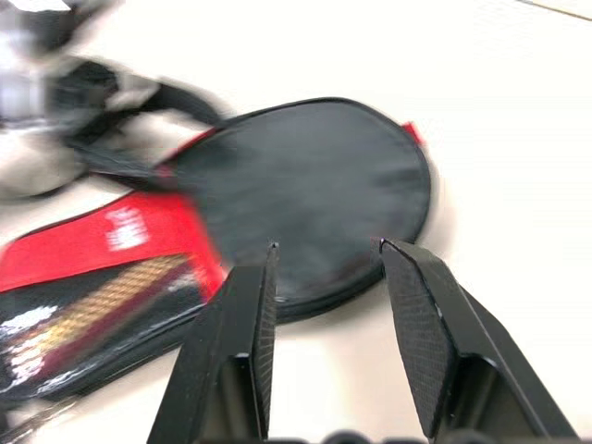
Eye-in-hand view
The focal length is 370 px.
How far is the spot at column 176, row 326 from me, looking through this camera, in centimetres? 18.9 cm
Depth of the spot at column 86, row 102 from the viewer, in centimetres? 23.5 cm
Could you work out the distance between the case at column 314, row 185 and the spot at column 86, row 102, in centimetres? 15.8 cm
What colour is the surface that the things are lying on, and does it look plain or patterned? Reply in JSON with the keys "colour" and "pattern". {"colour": "cream", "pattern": "plain"}
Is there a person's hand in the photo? No, there is no hand in view.
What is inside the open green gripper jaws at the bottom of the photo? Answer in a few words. The gripper jaws are black, not green.
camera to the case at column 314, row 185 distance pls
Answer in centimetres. 23.1 cm
